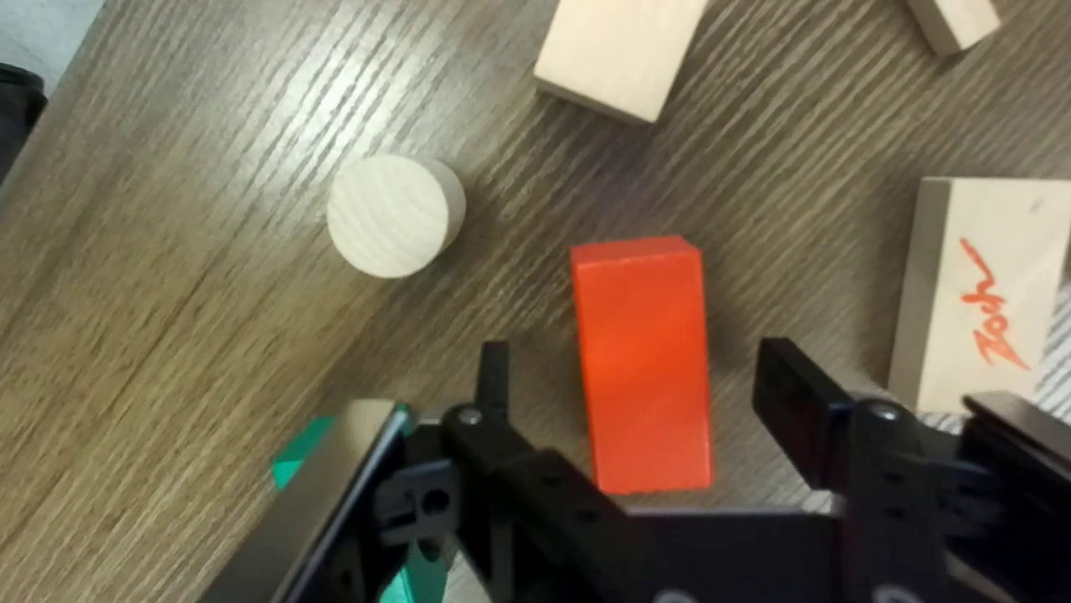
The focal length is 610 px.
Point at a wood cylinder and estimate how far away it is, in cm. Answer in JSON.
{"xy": [389, 217], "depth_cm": 13.9}
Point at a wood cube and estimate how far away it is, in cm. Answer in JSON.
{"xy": [619, 54], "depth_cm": 13.1}
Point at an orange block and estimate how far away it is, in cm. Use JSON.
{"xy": [645, 368], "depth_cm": 14.2}
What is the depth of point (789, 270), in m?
0.17
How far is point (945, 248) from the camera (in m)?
0.15
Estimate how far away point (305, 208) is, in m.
0.17
